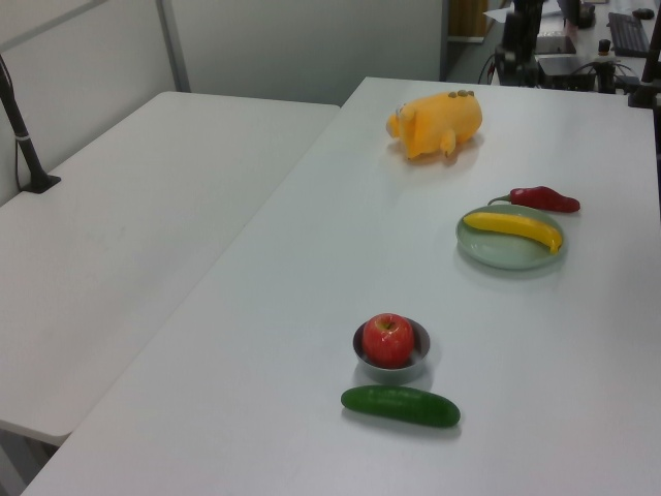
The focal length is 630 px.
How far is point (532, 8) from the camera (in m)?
1.052
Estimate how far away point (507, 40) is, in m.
1.057
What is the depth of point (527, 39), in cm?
107.9
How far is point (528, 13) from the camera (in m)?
1.056
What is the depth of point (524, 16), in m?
1.059
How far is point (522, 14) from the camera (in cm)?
105.9
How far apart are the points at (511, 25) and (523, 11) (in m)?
0.035
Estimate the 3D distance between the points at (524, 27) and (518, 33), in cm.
3.2
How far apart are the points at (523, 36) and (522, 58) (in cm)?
9.3
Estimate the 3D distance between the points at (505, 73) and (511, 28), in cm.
8.3
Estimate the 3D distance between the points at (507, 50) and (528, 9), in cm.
7.1
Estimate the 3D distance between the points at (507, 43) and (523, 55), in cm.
12.3
